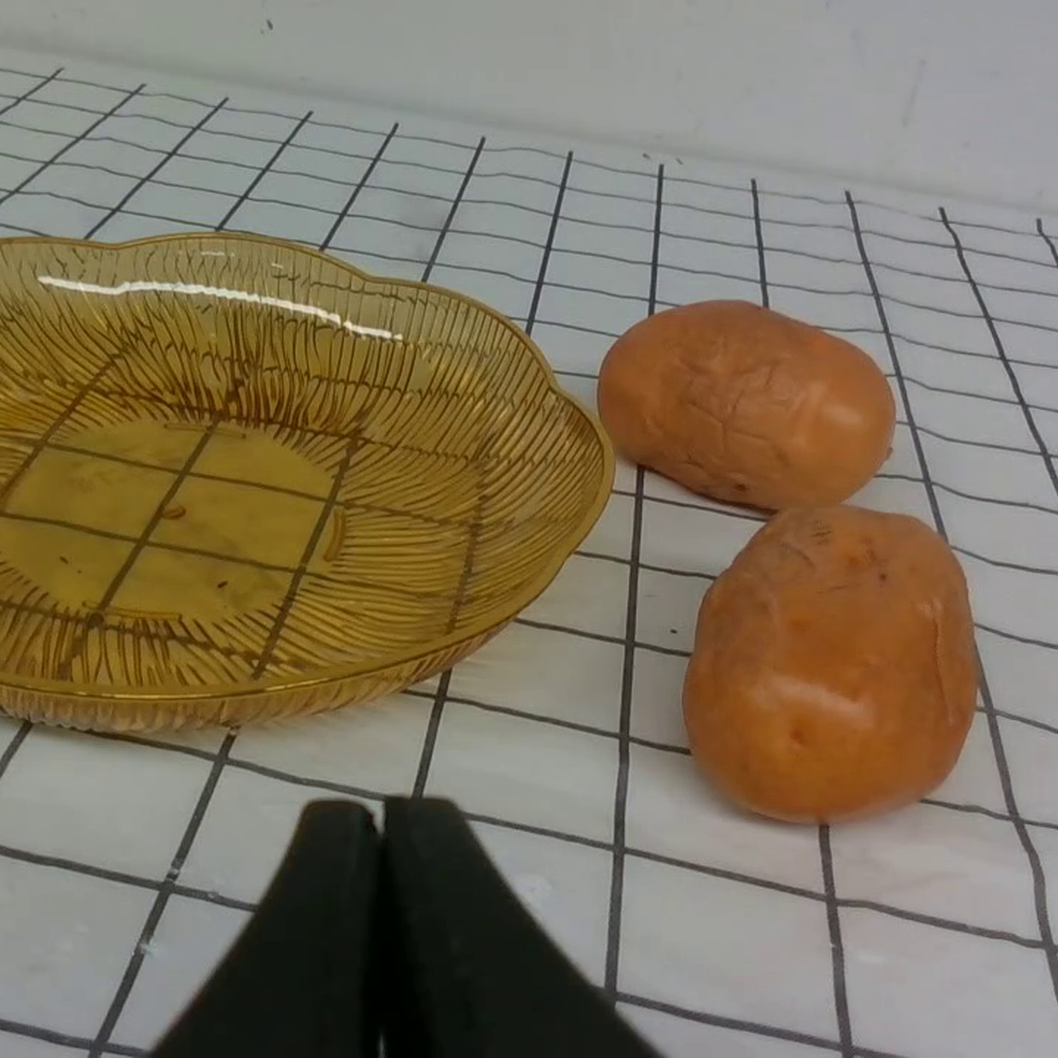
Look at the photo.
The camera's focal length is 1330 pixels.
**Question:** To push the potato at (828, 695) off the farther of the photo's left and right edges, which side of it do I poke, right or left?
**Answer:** right

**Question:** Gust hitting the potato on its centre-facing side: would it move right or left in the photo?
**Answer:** right

